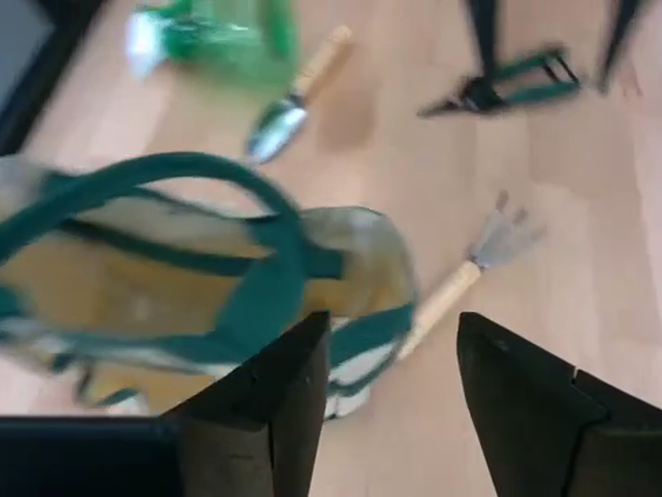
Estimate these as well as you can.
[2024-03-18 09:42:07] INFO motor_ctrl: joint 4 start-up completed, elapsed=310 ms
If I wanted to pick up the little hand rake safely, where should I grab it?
By its handle, away from the prongs
Which has more distance from the camera: the point at x=4, y=32 or the point at x=534, y=159?
point at x=4, y=32
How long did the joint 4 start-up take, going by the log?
310 ms
How distant is the point at x=639, y=410 from the trowel at x=297, y=94, in meters? Leave out the unit.
0.390
Which is farther out, the trowel at x=297, y=94 or the point at x=464, y=355?
trowel at x=297, y=94
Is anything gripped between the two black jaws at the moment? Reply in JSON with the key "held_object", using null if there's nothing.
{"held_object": null}
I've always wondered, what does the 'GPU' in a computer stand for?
Graphics processing unit
Check if the point at x=308, y=380 is closer to camera than the point at x=430, y=33. Return a boolean.
True
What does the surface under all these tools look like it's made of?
Wood, or a wood-look material
